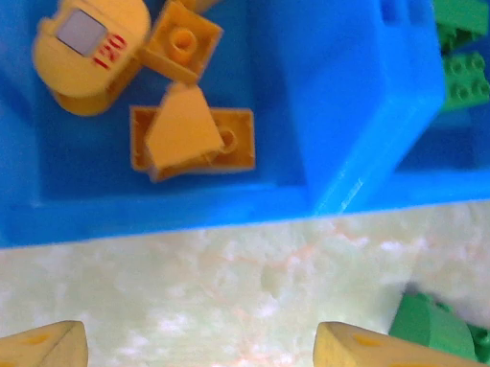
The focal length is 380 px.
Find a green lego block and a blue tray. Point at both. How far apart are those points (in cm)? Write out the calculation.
Green lego block: at (469, 89), depth ~ 22.9 cm
Blue tray: at (328, 51), depth ~ 14.7 cm
Gap across the image ~ 11.7 cm
Depth gap = 22.9 - 14.7 = 8.2 cm
Total distance = sqrt(gap across the image**2 + depth gap**2) = sqrt(11.7**2 + 8.2**2) = 14.3 cm
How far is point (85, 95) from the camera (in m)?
0.18
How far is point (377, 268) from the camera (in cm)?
23.7
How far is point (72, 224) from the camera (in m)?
0.15
